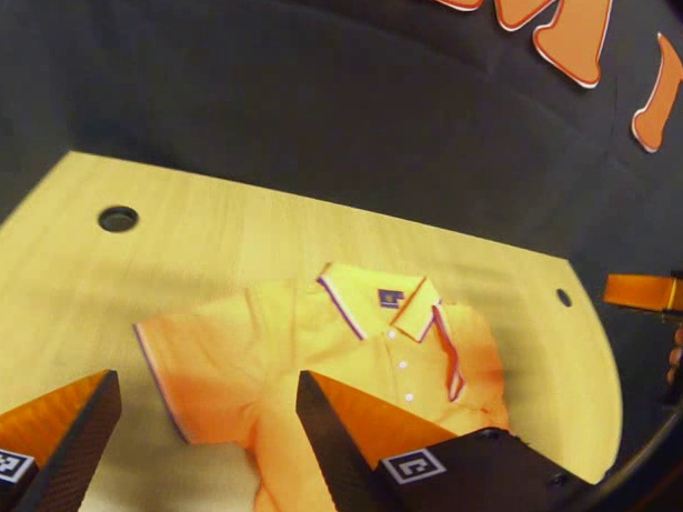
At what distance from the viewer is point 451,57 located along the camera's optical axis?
39.4 centimetres

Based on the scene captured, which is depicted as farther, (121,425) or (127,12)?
(127,12)

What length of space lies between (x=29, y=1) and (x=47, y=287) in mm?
454

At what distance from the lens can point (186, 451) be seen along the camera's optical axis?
24.1 cm

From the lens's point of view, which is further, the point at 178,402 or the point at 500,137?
the point at 500,137

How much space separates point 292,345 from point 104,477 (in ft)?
0.77

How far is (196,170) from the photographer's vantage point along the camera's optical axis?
20.28 inches

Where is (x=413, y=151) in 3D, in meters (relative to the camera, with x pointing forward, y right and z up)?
(0.516, 0.119, 0.171)

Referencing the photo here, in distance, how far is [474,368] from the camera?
42.4cm

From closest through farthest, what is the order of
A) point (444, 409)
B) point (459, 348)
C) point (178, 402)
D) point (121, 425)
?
point (121, 425) < point (178, 402) < point (444, 409) < point (459, 348)

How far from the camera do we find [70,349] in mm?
253

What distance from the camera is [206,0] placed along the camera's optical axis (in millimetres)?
300

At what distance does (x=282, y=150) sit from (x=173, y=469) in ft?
1.56

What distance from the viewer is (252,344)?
347mm

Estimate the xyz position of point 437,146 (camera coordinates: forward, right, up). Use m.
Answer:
(0.510, 0.157, 0.179)

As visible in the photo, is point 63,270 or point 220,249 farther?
point 220,249

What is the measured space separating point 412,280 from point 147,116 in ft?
1.56

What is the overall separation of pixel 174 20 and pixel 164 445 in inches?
20.96

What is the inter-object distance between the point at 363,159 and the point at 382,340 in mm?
296

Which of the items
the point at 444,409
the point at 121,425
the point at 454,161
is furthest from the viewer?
the point at 454,161

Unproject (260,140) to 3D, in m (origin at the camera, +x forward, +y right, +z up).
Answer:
(0.483, -0.111, 0.191)

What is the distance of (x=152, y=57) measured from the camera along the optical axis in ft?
1.14

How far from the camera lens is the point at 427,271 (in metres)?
0.55
